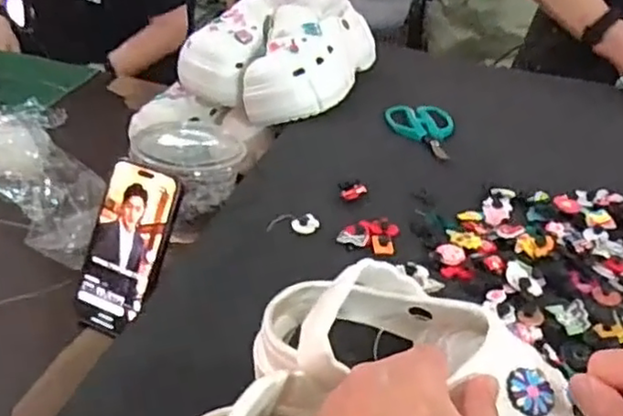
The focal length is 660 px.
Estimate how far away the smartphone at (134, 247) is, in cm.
63.0
